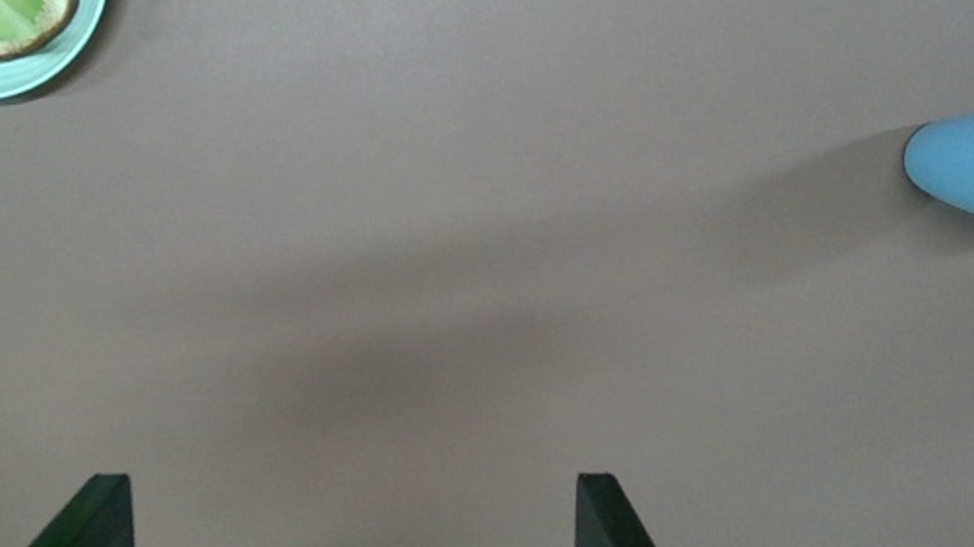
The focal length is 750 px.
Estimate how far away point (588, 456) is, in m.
0.592
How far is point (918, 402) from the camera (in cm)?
58.9
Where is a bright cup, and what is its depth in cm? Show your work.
Location: (961, 158)
Opposite edges: (961, 117), (961, 208)
Size in the image = 208 - 117 = 91 px
Real size ~ 6.5 cm
Depth = focal length * real size / size in the image = 750 * 6.5 / 91 = 53.6 cm
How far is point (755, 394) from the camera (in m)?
0.586
